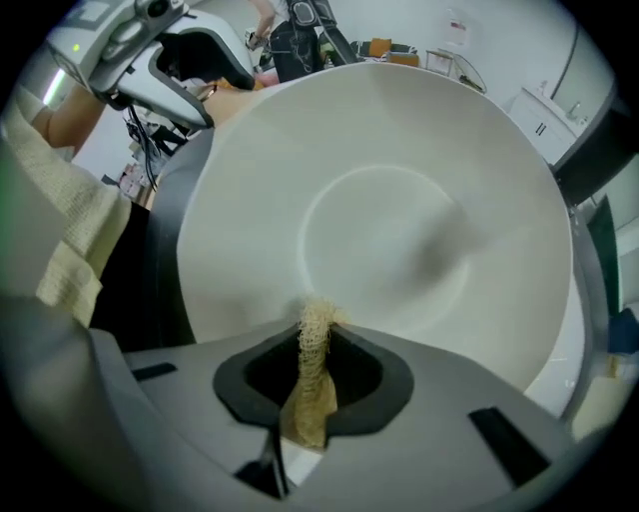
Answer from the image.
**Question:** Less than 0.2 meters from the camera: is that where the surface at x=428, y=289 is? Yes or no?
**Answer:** yes

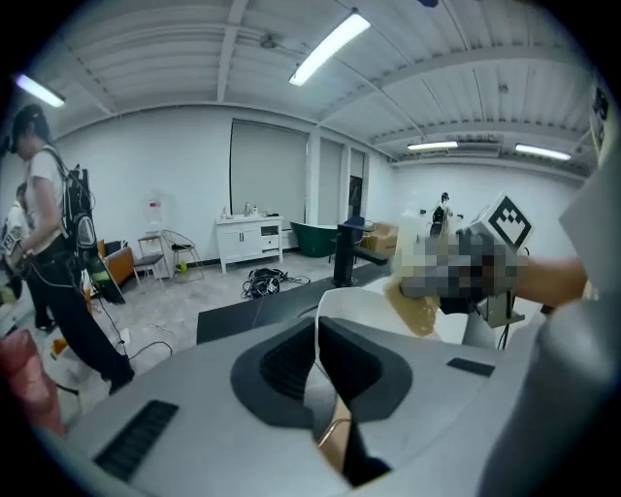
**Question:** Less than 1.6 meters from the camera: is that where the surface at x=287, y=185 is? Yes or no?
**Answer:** no

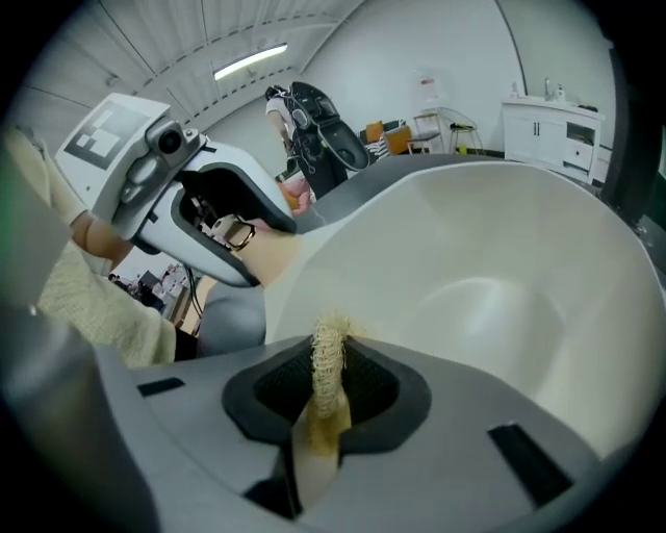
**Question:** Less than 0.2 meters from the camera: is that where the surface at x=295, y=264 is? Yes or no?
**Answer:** yes

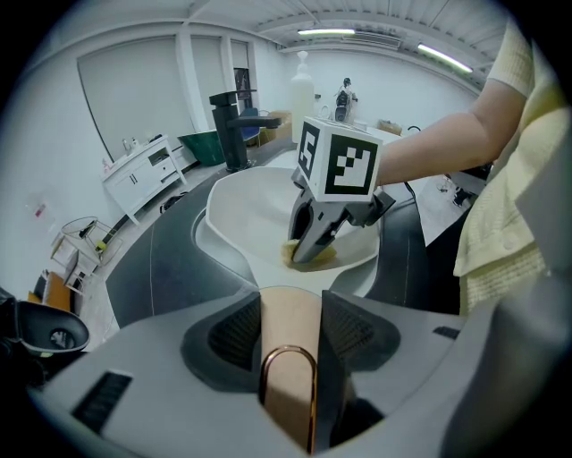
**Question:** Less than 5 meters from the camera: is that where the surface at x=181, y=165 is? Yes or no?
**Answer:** yes

